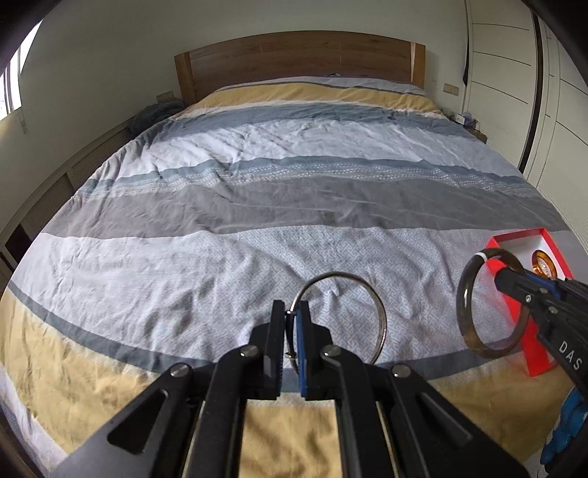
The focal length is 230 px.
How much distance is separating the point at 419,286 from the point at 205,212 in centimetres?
33.0

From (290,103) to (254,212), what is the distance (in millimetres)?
880

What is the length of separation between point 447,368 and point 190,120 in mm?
1266

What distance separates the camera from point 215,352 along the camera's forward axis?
0.19 m

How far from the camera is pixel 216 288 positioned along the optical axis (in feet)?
0.79

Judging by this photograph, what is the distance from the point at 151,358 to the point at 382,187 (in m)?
0.42

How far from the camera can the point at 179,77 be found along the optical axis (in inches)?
47.34

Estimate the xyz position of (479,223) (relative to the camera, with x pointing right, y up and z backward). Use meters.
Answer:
(0.326, 0.042, -0.288)

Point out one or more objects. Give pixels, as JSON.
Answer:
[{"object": "silver bangle", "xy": [380, 316]}]

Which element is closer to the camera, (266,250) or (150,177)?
(266,250)

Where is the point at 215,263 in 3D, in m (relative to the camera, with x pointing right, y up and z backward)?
(-0.094, -0.019, -0.268)

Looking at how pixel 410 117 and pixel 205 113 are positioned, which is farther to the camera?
pixel 205 113

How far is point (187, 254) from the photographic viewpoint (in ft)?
0.92

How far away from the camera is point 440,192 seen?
35.8 centimetres

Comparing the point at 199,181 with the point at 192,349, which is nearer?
the point at 192,349

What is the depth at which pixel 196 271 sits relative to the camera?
25.9 cm

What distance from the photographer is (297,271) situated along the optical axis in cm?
25.5

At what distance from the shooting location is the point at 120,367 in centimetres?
16.9
